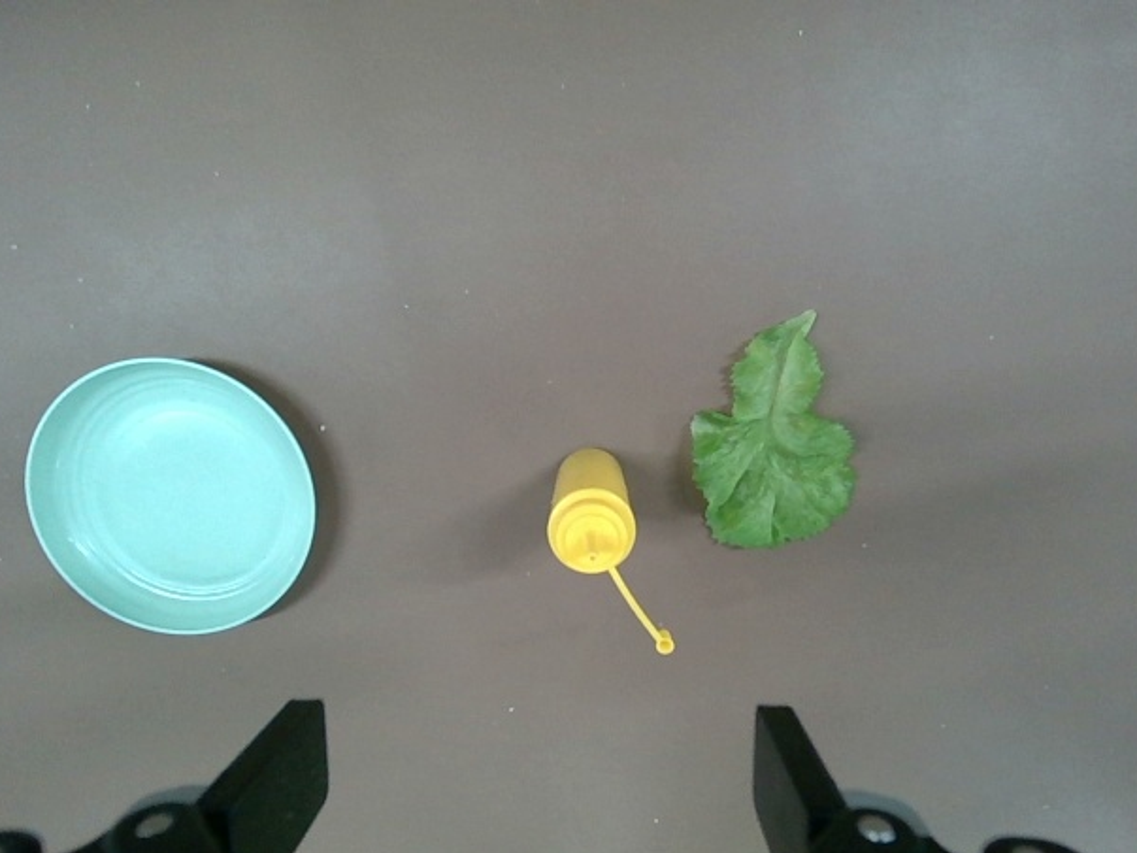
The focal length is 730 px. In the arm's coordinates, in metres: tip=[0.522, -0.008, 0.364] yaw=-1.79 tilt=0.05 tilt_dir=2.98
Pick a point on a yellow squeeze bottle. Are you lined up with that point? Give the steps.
Yellow squeeze bottle: pixel (593, 523)
Going straight down, the gripper lands at: (569, 488)
Error right in the image: about 0.012 m
Error up in the image: about -0.012 m
Image right, in the arm's axes = (cos(yaw), sin(yaw)) = (cos(-1.79), sin(-1.79)) = (-0.217, -0.976)
Image up, in the arm's axes = (-sin(yaw), cos(yaw)) = (0.976, -0.217)
Move = error right * image right + error up * image up = 0.012 * (-0.217, -0.976) + (-0.012) * (0.976, -0.217) = (-0.014, -0.009) m
Goal = tip + move = (0.522, -0.008) + (-0.014, -0.009) = (0.508, -0.017) m
Length of the move = sqrt((-0.014)^2 + (-0.009)^2) = 0.017 m
Lined up (within 0.02 m)? 0.017 < 0.02, so yes
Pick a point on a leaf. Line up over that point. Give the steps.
Leaf: pixel (772, 461)
Going straight down, the gripper lands at: (569, 488)
Error right in the image: about 0.140 m
Error up in the image: about -0.005 m, after correcting for the viewing angle (in raw pixels, the point is above the landing spot)
Image right, in the arm's axes = (cos(yaw), sin(yaw)) = (cos(-1.79), sin(-1.79)) = (-0.217, -0.976)
Image up, in the arm's axes = (-sin(yaw), cos(yaw)) = (0.976, -0.217)
Move = error right * image right + error up * image up = 0.140 * (-0.217, -0.976) + (-0.005) * (0.976, -0.217) = (-0.035, -0.136) m
Goal = tip + move = (0.522, -0.008) + (-0.035, -0.136) = (0.487, -0.144) m
Length of the move = sqrt((-0.035)^2 + (-0.136)^2) = 0.140 m
Lined up before moving (within 0.02 m)? 0.140 >= 0.02, so no
